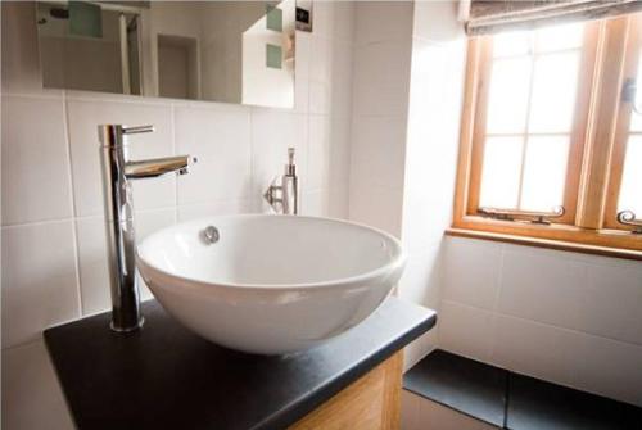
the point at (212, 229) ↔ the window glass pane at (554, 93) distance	1.11 meters
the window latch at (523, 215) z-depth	1.43 meters
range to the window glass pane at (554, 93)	1.36 meters
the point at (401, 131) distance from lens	1.25 meters
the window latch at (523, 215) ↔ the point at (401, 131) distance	0.52 meters
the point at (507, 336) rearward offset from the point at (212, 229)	0.55 meters
